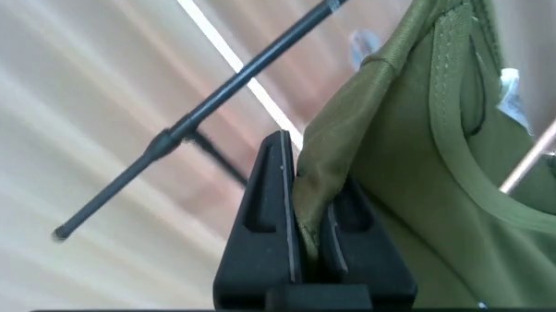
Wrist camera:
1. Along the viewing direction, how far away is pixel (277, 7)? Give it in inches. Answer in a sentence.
The camera is separated from pixel (277, 7) by 23.2 inches.
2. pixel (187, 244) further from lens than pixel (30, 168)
yes
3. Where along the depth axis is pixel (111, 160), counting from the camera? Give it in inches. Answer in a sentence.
Seen from the camera, pixel (111, 160) lies at a depth of 26.4 inches.
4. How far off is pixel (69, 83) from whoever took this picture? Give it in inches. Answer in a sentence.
Pixel (69, 83) sits 22.5 inches from the camera.
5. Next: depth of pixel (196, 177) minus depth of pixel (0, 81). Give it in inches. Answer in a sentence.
Measured from the camera, pixel (196, 177) sits behind pixel (0, 81) by 8.4 inches.
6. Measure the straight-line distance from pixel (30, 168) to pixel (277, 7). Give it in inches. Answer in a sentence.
A string stretched from pixel (30, 168) to pixel (277, 7) would measure 25.7 inches.
